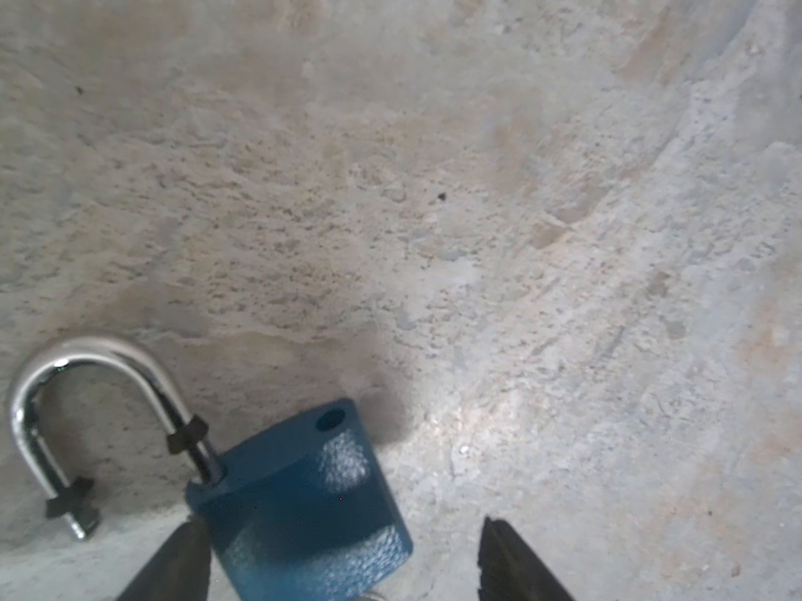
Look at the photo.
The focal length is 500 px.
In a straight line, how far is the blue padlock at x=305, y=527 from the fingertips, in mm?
9 millimetres
